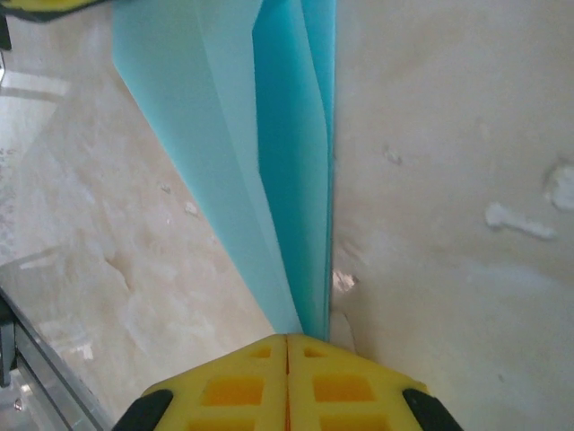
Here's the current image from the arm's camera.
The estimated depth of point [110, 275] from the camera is 164 mm.
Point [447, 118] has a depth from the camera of 65 mm.
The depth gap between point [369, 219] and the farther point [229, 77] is 23 mm.
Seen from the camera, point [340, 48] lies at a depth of 78 mm.
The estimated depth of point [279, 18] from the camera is 84 mm.
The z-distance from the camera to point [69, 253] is 195 mm.
